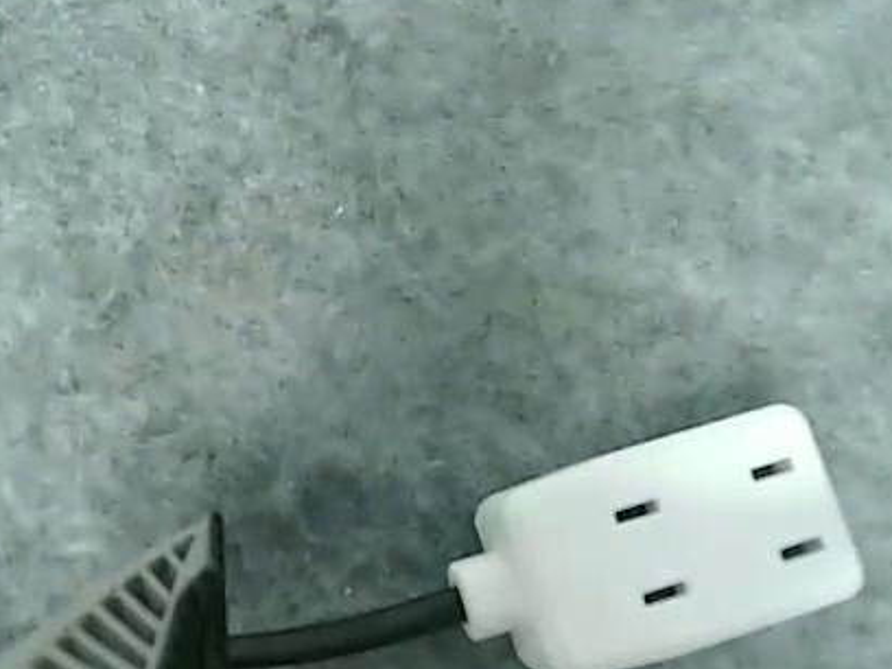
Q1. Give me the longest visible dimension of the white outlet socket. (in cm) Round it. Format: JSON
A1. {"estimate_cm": 6}

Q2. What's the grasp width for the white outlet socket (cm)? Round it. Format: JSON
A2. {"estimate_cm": 3}

